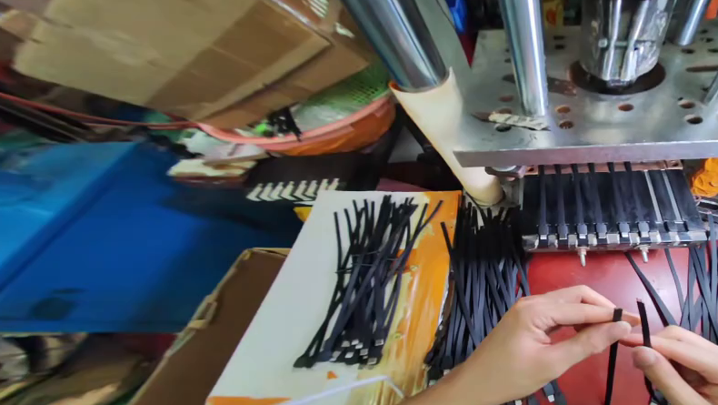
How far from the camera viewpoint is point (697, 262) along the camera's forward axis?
21.1 cm

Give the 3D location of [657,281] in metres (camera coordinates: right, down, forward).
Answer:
(0.331, 0.128, 0.231)

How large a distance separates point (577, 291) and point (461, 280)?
0.221 metres

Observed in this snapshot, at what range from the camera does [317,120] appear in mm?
733

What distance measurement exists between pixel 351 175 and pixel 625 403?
2.174 ft

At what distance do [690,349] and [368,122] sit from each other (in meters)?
0.718

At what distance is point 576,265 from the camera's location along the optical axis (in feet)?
1.015

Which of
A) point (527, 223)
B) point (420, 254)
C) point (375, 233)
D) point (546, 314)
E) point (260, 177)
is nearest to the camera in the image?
point (546, 314)

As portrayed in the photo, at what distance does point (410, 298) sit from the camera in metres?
0.409

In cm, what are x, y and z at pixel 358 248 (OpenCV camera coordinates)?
(-0.7, 8.9, 49.9)

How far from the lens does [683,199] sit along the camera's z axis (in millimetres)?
200

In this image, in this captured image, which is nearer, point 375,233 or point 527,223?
point 527,223

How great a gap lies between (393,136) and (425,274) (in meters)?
0.497

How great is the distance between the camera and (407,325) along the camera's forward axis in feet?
1.265

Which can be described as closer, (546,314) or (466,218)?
(546,314)

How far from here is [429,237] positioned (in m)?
0.458

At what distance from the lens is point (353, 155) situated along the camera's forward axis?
759mm

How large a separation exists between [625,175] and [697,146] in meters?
0.151

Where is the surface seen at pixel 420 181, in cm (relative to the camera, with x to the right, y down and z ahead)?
(15.8, -9.7, 100.9)

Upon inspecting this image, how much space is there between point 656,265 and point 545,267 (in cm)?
15.7

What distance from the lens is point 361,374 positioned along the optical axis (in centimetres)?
37.9

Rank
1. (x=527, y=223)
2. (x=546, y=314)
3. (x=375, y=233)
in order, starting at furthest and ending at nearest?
(x=375, y=233) → (x=527, y=223) → (x=546, y=314)
